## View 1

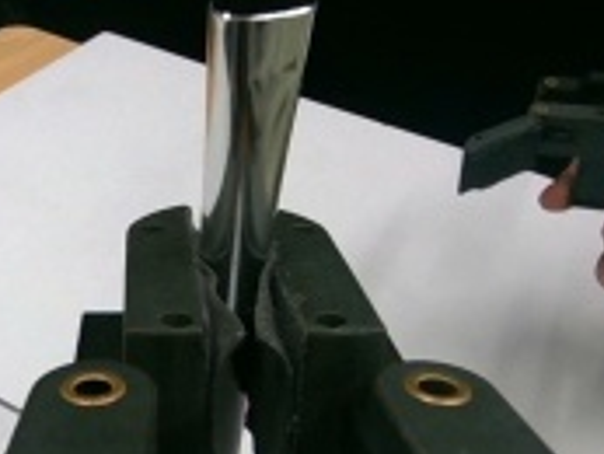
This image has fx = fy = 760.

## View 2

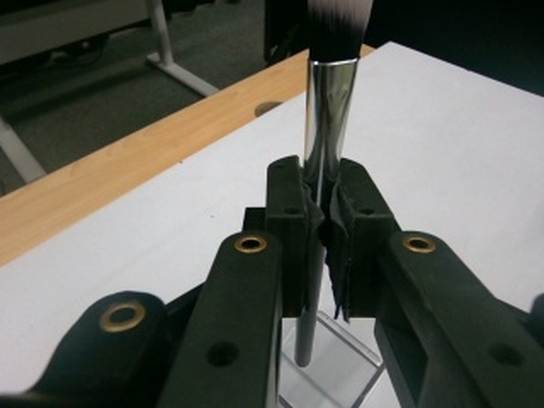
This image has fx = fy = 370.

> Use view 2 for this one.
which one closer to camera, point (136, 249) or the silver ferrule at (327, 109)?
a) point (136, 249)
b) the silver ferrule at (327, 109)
b) the silver ferrule at (327, 109)
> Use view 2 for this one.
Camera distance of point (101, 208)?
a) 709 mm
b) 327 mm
b) 327 mm
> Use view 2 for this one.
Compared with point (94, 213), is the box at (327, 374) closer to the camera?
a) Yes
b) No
a) Yes
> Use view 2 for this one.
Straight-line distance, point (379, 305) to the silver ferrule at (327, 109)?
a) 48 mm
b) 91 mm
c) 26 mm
a) 48 mm
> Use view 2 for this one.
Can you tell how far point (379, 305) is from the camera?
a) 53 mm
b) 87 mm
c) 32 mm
b) 87 mm
